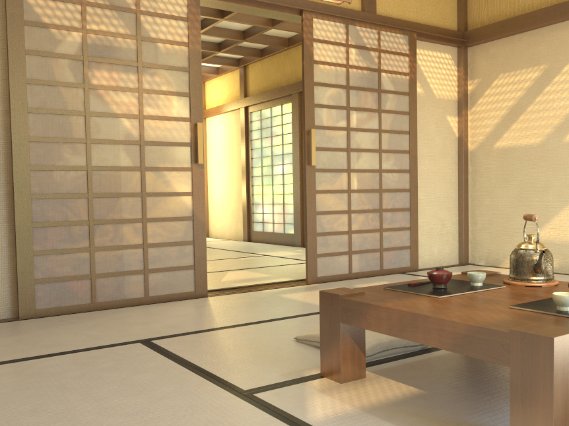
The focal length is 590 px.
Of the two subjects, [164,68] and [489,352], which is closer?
[489,352]

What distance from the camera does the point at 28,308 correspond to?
12.0 feet

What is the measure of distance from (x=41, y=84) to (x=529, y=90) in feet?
14.0

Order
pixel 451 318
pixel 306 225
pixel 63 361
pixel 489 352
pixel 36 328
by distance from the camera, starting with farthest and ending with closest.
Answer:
pixel 306 225 → pixel 36 328 → pixel 63 361 → pixel 451 318 → pixel 489 352

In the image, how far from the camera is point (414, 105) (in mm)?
5572

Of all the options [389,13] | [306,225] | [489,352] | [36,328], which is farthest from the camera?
[389,13]

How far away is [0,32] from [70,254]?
1.46 m

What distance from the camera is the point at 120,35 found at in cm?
398

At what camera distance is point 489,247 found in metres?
5.94

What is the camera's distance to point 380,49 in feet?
17.5

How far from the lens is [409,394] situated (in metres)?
2.14

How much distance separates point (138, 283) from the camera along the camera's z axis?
4.07 metres

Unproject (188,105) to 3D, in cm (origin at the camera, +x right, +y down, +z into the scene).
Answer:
(-70, -78, 427)

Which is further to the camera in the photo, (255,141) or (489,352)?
(255,141)

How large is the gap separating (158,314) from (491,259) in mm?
3654

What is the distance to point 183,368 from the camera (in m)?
2.51

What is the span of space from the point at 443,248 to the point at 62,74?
3.98 m

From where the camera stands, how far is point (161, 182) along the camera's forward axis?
13.6 feet

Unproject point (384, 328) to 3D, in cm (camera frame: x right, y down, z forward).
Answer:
(35, 41, 206)

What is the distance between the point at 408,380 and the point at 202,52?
25.5 feet

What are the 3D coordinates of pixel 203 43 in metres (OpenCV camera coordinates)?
(-1.18, -2.47, 8.57)

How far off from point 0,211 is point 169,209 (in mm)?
1101

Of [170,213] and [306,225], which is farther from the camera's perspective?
[306,225]
